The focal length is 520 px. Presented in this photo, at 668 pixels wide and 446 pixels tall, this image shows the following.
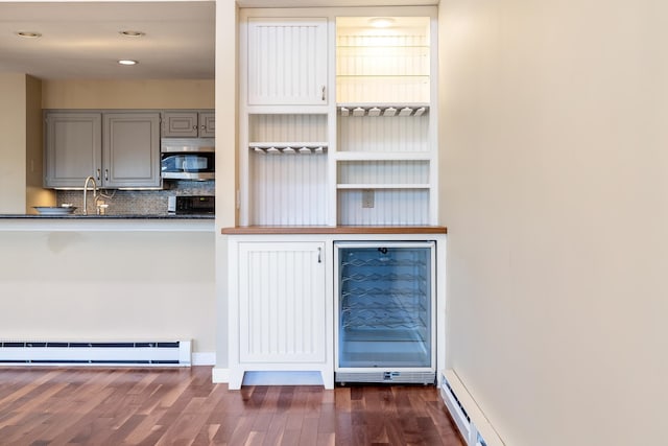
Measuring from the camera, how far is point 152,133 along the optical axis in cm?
554

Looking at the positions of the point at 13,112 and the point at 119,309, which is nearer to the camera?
the point at 119,309

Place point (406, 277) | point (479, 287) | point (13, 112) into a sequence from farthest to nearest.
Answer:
point (13, 112) > point (406, 277) > point (479, 287)

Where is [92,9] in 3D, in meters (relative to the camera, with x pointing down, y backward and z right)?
(-1.31, -3.22, -1.49)

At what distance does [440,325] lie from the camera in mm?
2959

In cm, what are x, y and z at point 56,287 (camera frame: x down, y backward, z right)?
(42, -342, -181)

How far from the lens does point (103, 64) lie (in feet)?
16.4

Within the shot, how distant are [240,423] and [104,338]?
1.42 m

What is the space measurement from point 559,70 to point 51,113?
555 centimetres

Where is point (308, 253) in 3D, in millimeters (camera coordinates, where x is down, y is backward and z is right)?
(172, -2975, -146)

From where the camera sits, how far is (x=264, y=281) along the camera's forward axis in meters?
2.98

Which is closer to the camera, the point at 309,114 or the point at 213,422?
the point at 213,422

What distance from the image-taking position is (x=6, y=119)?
5.23 metres

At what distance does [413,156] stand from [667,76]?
232 cm

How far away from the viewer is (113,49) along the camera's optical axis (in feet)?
14.7

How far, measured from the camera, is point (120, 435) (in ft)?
7.57

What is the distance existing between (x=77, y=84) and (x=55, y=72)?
312 millimetres

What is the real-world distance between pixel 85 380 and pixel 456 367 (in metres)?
2.14

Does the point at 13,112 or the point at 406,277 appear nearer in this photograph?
the point at 406,277

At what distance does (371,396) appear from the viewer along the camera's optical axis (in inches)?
112

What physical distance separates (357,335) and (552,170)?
202 centimetres

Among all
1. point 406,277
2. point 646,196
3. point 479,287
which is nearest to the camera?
point 646,196

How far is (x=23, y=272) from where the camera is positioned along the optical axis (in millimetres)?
3420
